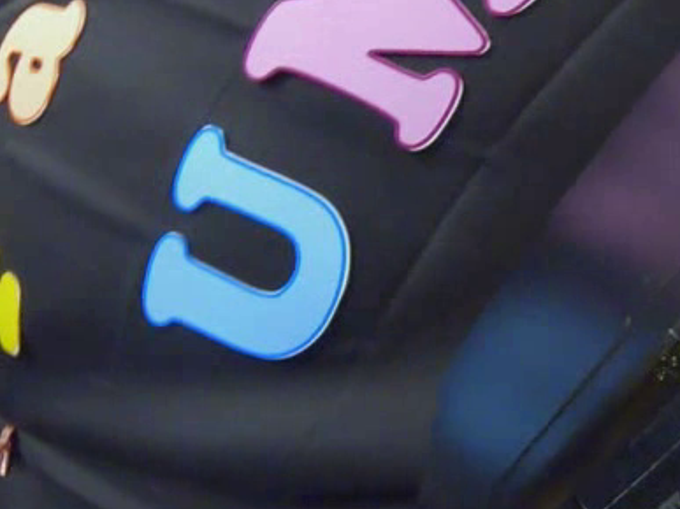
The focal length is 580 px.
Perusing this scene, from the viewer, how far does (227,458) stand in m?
0.92

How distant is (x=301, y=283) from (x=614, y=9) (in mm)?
553

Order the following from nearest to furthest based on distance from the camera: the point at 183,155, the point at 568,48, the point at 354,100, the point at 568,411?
1. the point at 568,411
2. the point at 568,48
3. the point at 354,100
4. the point at 183,155

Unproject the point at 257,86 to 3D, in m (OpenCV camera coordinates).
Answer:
(-0.126, -0.247, 0.724)

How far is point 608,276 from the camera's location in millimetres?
186

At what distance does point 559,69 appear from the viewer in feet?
1.96

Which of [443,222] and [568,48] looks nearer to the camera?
[568,48]

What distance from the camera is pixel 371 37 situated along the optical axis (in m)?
0.66

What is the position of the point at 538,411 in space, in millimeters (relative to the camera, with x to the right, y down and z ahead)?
(67, 62, 183)

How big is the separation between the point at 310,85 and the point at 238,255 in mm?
278

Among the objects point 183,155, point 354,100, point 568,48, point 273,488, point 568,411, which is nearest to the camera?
point 568,411

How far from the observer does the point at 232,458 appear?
91.8cm

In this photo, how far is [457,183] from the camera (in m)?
0.68

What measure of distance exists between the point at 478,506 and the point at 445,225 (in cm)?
54.0

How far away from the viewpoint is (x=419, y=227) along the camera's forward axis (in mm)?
717

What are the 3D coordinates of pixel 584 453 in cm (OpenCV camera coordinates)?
(6.8, 6.6, 14.6)

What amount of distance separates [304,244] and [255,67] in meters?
0.28

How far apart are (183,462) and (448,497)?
33.53 inches

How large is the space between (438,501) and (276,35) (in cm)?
65.1

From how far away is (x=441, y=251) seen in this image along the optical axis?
0.72m

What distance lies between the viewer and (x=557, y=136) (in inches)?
24.50

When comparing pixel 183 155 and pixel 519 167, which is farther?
pixel 183 155

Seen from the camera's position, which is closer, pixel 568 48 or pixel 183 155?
pixel 568 48
